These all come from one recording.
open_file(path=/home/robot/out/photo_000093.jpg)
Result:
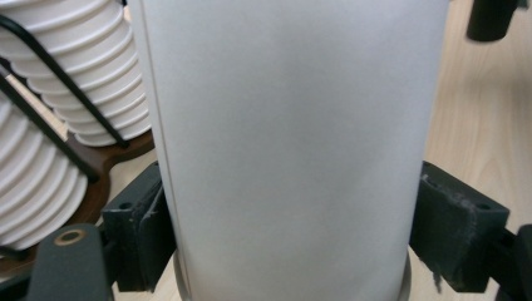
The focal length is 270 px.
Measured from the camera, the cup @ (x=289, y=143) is 51 mm away.
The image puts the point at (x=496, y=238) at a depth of 64 mm.
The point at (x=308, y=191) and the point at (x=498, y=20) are 211 mm apart.
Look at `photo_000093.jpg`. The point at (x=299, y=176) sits 53 mm from the camera.
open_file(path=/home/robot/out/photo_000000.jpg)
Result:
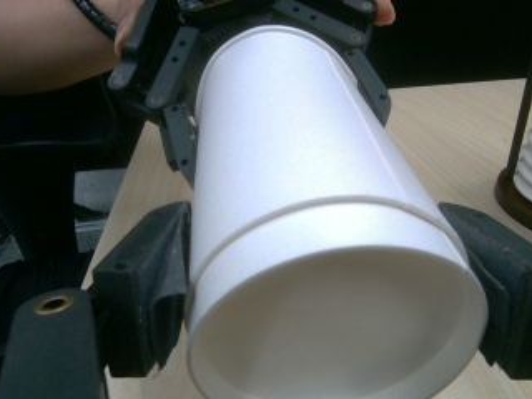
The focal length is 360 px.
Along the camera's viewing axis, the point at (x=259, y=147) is 89 mm out.
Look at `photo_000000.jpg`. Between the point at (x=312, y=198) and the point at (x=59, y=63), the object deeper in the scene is the point at (x=59, y=63).
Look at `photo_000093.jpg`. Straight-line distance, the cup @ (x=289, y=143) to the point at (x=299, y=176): 7 mm.
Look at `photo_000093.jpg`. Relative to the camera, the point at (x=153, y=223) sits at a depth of 70 mm.
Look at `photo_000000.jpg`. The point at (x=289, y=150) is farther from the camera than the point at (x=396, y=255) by 21 mm.
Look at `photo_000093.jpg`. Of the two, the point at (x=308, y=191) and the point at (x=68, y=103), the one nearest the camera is the point at (x=308, y=191).
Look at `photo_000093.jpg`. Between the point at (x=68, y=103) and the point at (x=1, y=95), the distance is 49 mm.
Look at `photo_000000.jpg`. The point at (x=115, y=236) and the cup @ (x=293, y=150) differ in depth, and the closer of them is the cup @ (x=293, y=150).
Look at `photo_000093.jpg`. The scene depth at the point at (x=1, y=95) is 148 mm.
